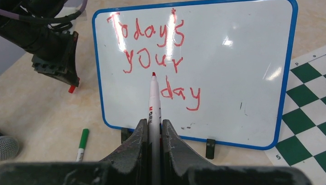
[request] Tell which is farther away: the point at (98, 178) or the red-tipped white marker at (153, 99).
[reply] The red-tipped white marker at (153, 99)
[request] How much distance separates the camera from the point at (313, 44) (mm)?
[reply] 400 millimetres
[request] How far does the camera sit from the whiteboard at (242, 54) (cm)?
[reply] 26.4 centimetres
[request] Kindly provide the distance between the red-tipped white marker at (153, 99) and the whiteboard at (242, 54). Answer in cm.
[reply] 16.8 centimetres
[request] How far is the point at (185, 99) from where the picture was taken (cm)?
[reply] 31.2 centimetres
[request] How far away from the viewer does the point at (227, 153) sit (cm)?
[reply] 31.9 centimetres
